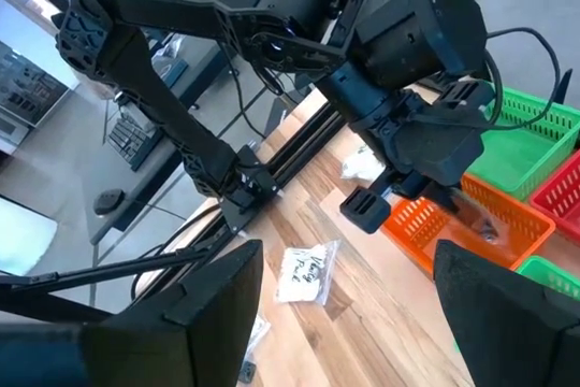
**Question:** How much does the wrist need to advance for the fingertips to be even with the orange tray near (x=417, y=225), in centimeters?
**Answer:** 30.8

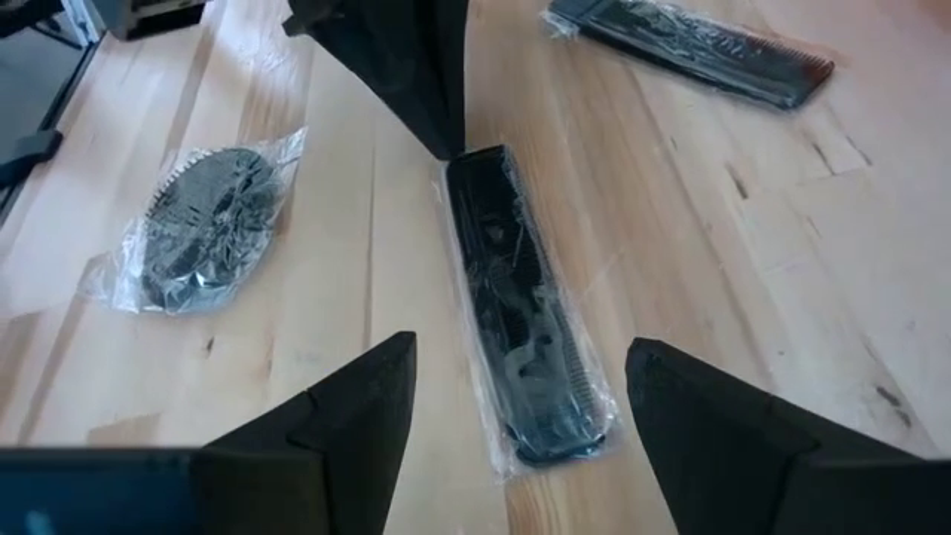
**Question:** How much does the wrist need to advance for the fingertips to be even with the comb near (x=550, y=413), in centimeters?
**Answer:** 2.3

